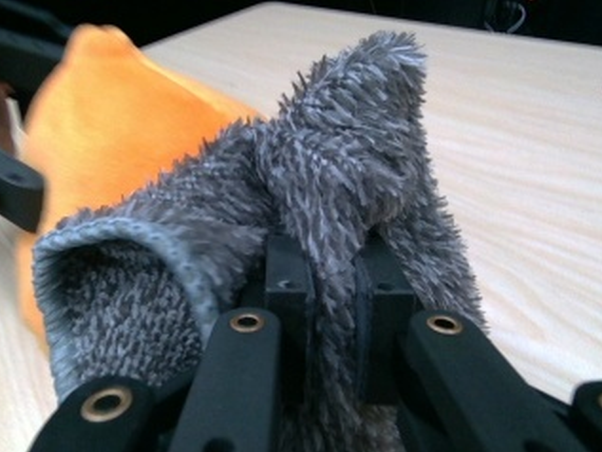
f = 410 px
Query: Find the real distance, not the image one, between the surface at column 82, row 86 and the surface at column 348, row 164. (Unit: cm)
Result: Best guess: 11 cm.
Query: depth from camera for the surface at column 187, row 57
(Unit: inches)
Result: Somewhere near 21 in.
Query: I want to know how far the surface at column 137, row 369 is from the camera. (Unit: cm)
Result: 9 cm or so.
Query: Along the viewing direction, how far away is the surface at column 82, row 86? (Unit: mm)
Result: 146 mm, roughly.
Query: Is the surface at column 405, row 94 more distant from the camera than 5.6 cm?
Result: Yes.
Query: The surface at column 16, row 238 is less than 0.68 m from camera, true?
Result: Yes.
